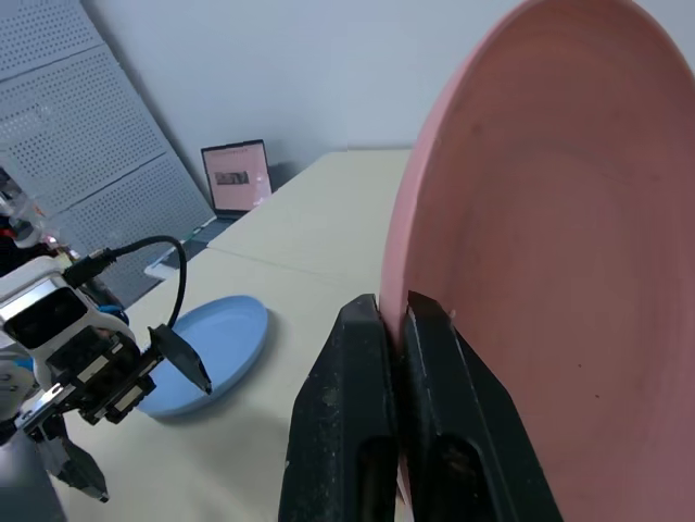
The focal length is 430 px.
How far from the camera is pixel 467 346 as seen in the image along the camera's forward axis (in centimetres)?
7.2

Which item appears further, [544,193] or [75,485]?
[75,485]

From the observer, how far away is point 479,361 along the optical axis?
0.070 metres

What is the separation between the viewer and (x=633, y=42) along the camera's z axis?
5.39 inches

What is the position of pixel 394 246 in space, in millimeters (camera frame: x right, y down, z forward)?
(10, -4, 82)

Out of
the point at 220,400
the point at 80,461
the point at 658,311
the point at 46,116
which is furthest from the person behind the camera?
the point at 46,116

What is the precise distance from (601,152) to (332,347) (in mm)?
136

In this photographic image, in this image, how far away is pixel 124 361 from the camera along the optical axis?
281mm

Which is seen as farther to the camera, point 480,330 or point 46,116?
point 46,116

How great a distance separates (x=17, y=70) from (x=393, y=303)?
4.259ft

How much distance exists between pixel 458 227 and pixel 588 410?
0.085m

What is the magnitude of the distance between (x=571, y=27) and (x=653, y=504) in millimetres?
153

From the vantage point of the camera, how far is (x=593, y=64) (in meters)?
0.137

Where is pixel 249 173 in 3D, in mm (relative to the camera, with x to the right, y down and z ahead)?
(-249, -242, 1141)

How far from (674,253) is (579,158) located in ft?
0.215

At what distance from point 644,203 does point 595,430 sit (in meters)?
0.089

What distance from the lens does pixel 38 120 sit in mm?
1036

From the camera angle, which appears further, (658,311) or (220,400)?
(220,400)

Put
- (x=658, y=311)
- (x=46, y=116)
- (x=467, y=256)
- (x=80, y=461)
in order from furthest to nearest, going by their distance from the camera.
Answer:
(x=46, y=116) > (x=80, y=461) > (x=658, y=311) > (x=467, y=256)

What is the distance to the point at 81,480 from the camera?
22.6cm

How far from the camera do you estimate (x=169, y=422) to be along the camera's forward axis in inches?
18.55

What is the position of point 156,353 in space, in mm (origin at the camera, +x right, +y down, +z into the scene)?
(-125, 59, 288)

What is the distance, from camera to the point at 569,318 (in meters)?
0.146
